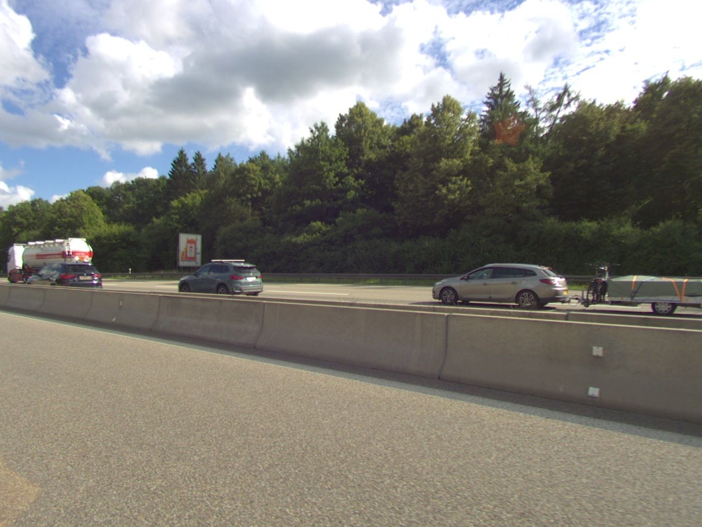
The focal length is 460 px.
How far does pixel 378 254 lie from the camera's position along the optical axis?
132 feet

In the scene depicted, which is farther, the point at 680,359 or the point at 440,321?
the point at 440,321

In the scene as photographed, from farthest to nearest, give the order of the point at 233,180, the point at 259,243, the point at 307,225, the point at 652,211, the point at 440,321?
the point at 233,180
the point at 307,225
the point at 259,243
the point at 652,211
the point at 440,321

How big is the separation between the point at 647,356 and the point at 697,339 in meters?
0.44

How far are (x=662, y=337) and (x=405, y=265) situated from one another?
3404 centimetres

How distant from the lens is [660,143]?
124 ft

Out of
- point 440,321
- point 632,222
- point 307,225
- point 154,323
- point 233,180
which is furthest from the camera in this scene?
point 233,180

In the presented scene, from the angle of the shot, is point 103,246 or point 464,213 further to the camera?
point 103,246

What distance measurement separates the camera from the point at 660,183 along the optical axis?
3806 centimetres

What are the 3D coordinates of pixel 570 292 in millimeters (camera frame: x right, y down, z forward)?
(6751, 874, 15039)

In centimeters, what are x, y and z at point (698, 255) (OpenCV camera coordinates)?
(1927, -48, 2775)

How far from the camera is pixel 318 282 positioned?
3833cm

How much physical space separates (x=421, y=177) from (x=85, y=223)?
6273cm

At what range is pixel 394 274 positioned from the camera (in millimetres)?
39490

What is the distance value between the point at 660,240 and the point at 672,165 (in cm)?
1032

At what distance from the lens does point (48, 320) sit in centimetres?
1228

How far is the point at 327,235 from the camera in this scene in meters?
44.9

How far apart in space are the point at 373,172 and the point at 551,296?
3981cm

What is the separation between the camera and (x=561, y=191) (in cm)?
4098

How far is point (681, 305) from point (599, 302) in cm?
199

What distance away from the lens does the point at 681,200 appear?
3904 centimetres

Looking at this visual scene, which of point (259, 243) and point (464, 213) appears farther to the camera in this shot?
point (259, 243)

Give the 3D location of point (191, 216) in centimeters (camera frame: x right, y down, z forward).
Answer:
(-2516, -729, 7100)
